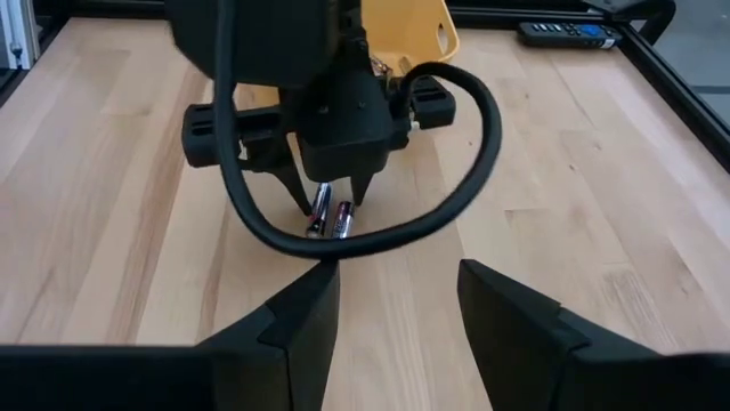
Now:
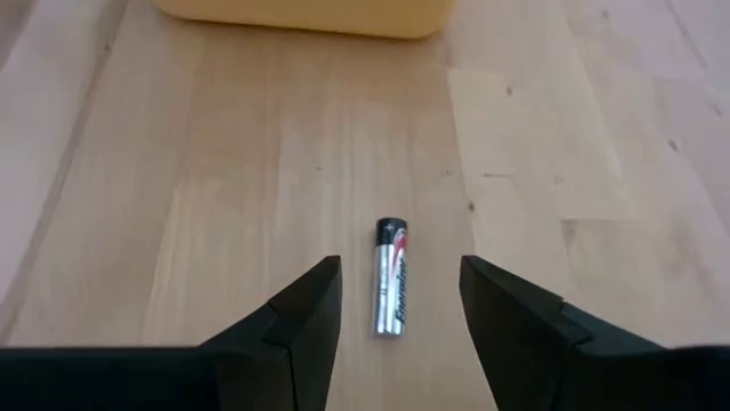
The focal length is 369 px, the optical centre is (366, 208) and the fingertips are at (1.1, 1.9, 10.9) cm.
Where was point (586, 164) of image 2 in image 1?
[518, 181]
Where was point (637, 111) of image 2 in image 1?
[548, 150]
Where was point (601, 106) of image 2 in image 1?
[526, 149]
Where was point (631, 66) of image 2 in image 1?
[544, 125]
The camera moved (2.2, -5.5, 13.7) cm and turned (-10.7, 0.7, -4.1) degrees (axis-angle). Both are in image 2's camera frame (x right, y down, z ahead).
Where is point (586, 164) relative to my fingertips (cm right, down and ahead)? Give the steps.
Match in image 1: (518, 181)
Lens distortion: small
With the camera's turn undone = (518, 181) rotated by (10.7, -0.7, 4.1) degrees = (521, 122)
Parallax in x = 521 - 586 = -65 px
Pixels from centre = 521 - 366 = 155 px
Depth = (focal length * move right - pixels from centre * move ahead) / parallax = (369 * 2.2 - 155 * 13.7) / (-65) = (811.8 - 2123.5) / (-65) = -1311.7 / (-65) = 20.2 cm
Right of the camera ≈ 12.2 cm
Down from the camera ≈ -2.4 cm
From the fingertips = (right, down, depth) - fingertips = (12.2, -2.4, 20.2) - (1.1, 1.9, 10.9) = (11.1, -4.3, 9.3) cm
Between the fingers? no
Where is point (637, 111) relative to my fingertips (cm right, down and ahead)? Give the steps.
Match in image 1: (548, 150)
Lens distortion: small
With the camera's turn undone = (548, 150) rotated by (10.7, -0.7, 4.1) degrees = (557, 91)
Parallax in x = 557 - 637 = -80 px
Pixels from centre = 557 - 366 = 191 px
Depth = (focal length * move right - pixels from centre * move ahead) / parallax = (369 * 2.2 - 191 * 13.7) / (-80) = (811.8 - 2616.7) / (-80) = -1804.9 / (-80) = 22.6 cm
Right of the camera ≈ 16.8 cm
Down from the camera ≈ -6.0 cm
From the fingertips = (right, down, depth) - fingertips = (16.8, -6.0, 22.6) - (1.1, 1.9, 10.9) = (15.7, -7.9, 11.7) cm
Between the fingers? no
